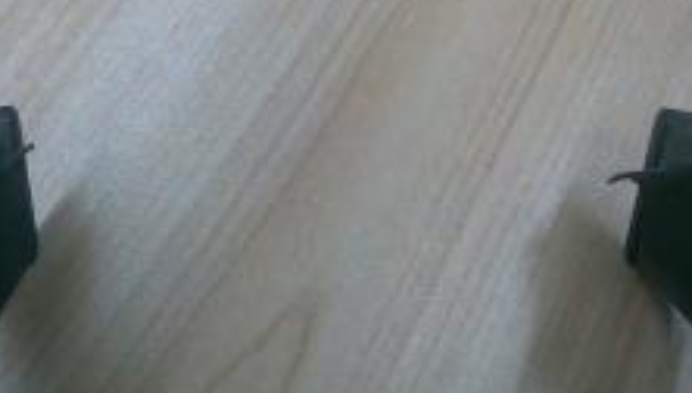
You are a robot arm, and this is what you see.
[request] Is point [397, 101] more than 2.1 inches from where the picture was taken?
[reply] yes
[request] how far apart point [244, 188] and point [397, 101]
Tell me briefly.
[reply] ~1.1 inches
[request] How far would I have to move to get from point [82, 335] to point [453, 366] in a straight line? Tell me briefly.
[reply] Roughly 2.0 inches in a straight line.
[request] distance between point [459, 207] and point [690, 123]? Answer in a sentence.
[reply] They're about 1.3 inches apart.
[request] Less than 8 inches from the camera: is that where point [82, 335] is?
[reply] yes
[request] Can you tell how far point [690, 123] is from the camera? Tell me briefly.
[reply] Somewhere near 3.3 inches.
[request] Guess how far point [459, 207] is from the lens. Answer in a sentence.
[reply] I'd say 4.1 inches.
